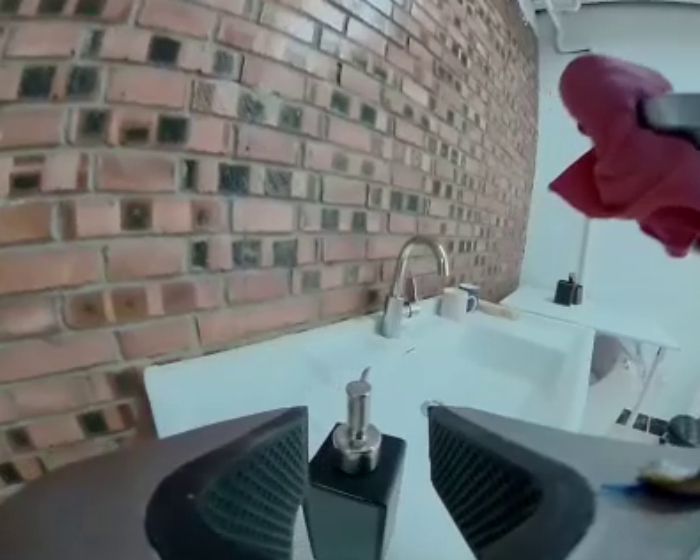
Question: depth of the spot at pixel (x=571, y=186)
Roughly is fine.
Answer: Depth: 13 cm.

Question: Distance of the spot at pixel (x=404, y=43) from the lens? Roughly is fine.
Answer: That's 55 cm.

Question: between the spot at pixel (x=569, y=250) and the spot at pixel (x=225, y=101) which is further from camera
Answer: Farther: the spot at pixel (x=569, y=250)

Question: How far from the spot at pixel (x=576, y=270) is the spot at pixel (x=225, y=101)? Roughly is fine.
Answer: About 187 cm, straight-line.

